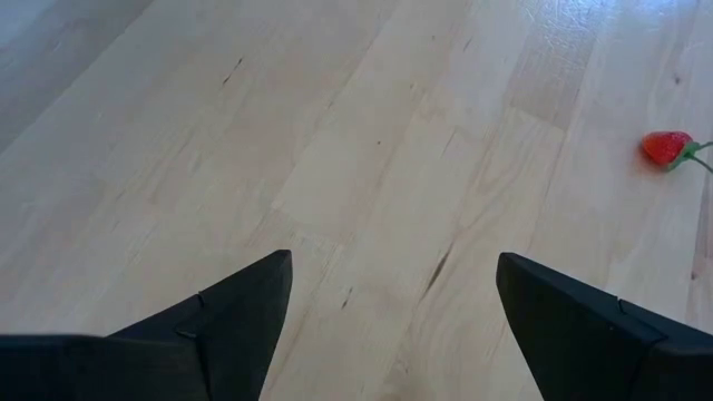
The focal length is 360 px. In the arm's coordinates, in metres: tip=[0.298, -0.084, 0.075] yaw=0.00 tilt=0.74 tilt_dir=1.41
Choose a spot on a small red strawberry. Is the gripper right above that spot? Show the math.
Small red strawberry: pixel (667, 146)
Going straight down, the gripper lands at: (356, 300)
Error right in the image ≈ 0.193 m
Error up in the image ≈ 0.093 m
Image right, in the arm's axes = (cos(yaw), sin(yaw)) = (cos(0.00), sin(0.00)) = (1.000, 0.000)
Image up, in the arm's axes = (-sin(yaw), cos(yaw)) = (0.000, 1.000)
Move = error right × image right + error up × image up = 0.193 × (1.000, 0.000) + 0.093 × (0.000, 1.000) = (0.193, 0.093) m
Target = tip + move = (0.298, -0.084) + (0.193, 0.093) = (0.491, 0.009) m
Distance to move = √(0.193² + 0.093²) = 0.214 m
Lined up (within 0.02 m)? 0.214 ≥ 0.02, so no
